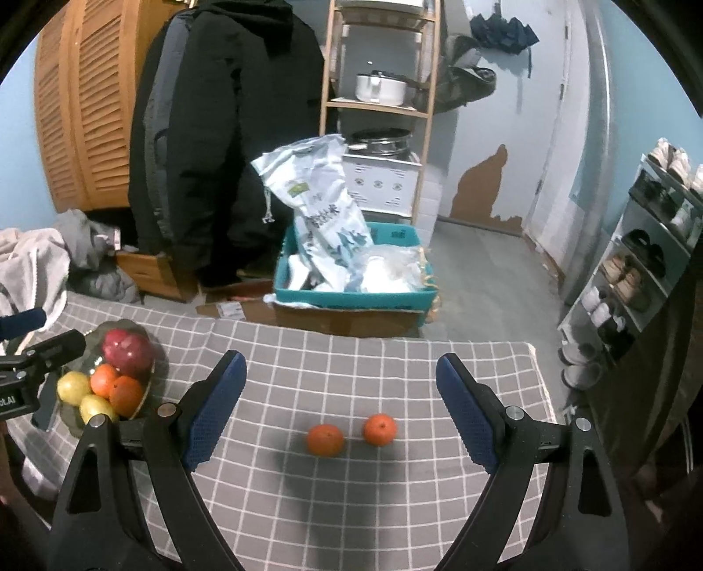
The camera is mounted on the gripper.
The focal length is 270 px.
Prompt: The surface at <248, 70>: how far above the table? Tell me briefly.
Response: It's 0.399 m up.

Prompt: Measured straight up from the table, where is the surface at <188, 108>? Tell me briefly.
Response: Its height is 0.327 m.

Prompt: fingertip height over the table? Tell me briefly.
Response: The drop is 0.256 m.

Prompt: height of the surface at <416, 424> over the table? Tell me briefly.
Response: Its height is 0.000 m.

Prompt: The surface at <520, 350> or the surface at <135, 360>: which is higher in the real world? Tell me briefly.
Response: The surface at <135, 360> is higher.

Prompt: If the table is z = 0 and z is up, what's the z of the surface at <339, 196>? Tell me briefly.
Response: It's 0.086 m up.

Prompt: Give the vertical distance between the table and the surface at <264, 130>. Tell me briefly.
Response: It's 0.248 m up.

